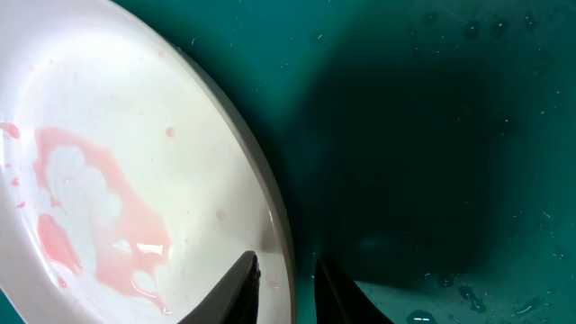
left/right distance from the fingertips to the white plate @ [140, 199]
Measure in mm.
Probably 59 mm left.
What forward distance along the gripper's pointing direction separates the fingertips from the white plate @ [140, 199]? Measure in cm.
2.9 cm ahead.
